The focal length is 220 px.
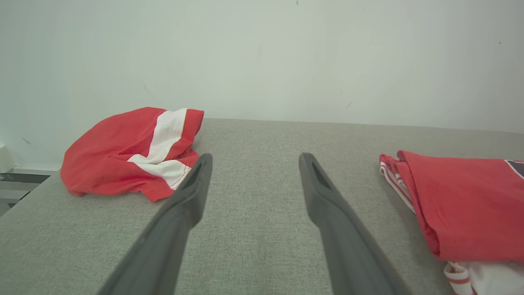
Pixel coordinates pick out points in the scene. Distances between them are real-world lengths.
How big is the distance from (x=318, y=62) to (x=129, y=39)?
0.499m

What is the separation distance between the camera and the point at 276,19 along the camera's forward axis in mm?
540

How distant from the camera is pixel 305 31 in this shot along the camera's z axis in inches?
21.86

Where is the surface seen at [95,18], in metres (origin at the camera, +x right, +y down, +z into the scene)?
(-0.422, -0.326, 0.520)

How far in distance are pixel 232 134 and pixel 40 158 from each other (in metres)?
0.763

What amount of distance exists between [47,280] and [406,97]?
31.98 inches

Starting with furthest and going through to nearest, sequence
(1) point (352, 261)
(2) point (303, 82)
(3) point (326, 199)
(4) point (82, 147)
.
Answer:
(2) point (303, 82) > (4) point (82, 147) > (3) point (326, 199) > (1) point (352, 261)

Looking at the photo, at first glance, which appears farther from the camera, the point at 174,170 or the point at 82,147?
the point at 82,147

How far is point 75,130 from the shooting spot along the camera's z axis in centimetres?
64.4

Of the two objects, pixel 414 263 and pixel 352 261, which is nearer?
pixel 352 261

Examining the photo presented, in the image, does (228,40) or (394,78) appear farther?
(394,78)

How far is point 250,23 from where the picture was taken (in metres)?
0.542

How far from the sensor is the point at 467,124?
68.1 centimetres

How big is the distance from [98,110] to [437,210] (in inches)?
31.35

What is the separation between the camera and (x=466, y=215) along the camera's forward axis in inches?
8.22

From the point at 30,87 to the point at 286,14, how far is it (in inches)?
29.74

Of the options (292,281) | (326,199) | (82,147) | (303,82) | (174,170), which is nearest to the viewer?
(326,199)

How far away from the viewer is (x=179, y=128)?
310 mm

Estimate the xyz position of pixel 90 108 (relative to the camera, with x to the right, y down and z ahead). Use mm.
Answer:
(-512, -117, 618)

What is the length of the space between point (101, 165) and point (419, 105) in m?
0.783

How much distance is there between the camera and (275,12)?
21.02 inches

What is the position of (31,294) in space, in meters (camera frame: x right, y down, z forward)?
(-0.198, 0.126, 0.160)

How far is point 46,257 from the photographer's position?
18.8 cm
